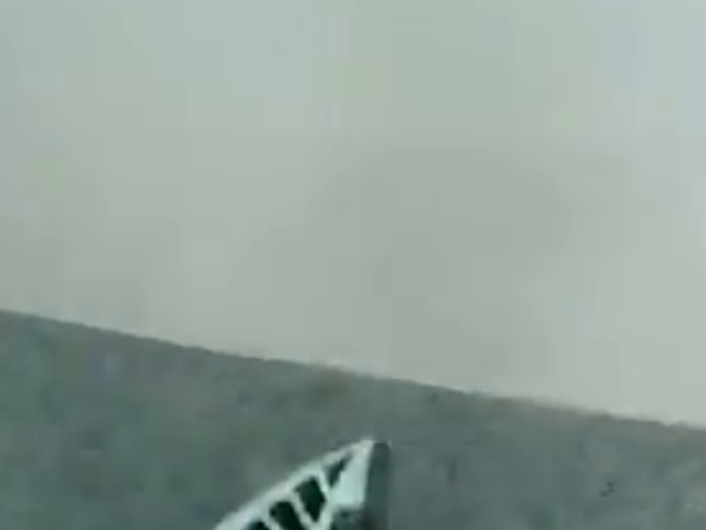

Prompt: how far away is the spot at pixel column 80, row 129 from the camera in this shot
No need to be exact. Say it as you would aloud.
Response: four hundred twenty-one millimetres

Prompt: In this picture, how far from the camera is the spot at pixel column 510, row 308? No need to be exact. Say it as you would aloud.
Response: three hundred ninety-eight millimetres

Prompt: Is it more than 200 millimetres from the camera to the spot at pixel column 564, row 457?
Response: yes

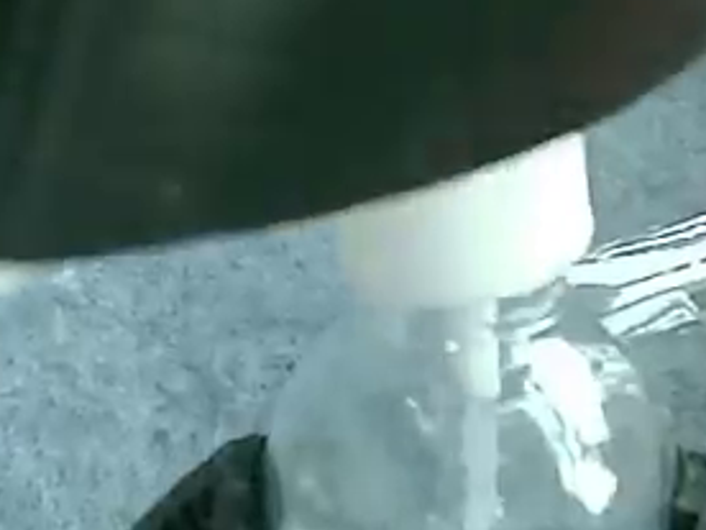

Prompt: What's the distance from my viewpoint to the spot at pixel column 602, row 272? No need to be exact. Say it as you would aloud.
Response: two hundred ninety-nine millimetres

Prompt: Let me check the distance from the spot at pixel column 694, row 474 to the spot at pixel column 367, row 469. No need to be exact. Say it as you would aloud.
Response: thirty-three millimetres

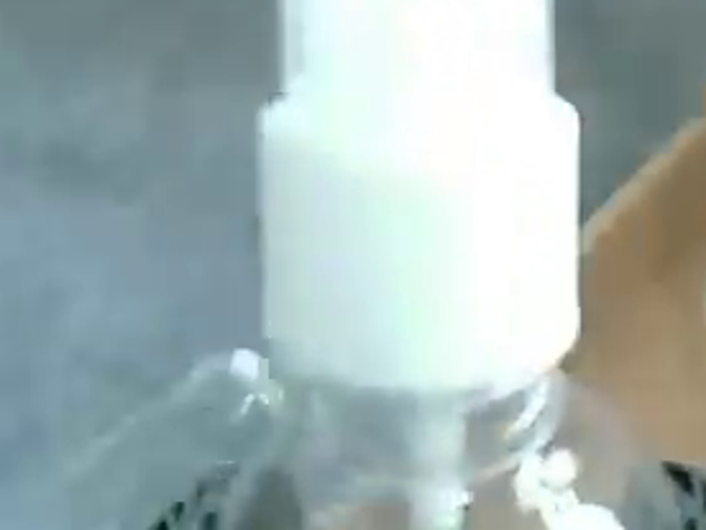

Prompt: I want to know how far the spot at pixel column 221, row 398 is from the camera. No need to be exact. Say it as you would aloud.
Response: three hundred ten millimetres

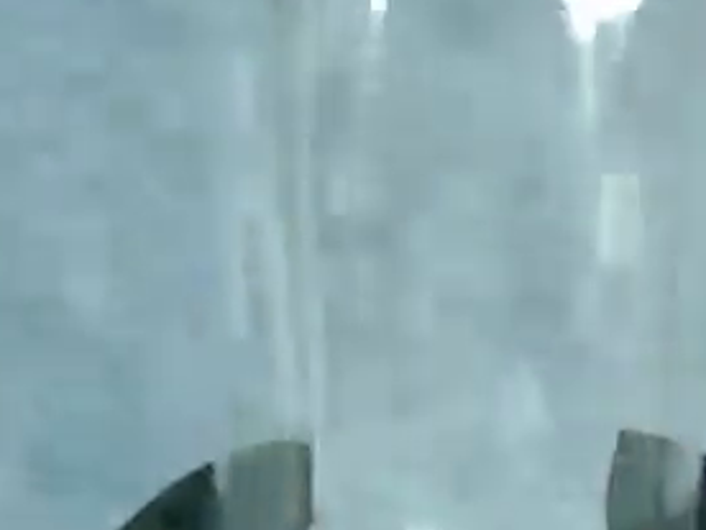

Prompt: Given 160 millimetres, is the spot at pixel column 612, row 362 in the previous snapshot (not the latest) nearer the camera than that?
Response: no

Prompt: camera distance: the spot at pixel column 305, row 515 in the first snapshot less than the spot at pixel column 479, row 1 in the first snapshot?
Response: yes

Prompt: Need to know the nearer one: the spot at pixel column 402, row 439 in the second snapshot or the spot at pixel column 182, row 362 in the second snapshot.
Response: the spot at pixel column 402, row 439 in the second snapshot

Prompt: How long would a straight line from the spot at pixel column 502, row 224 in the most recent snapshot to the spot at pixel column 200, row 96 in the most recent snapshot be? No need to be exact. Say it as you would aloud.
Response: sixty millimetres

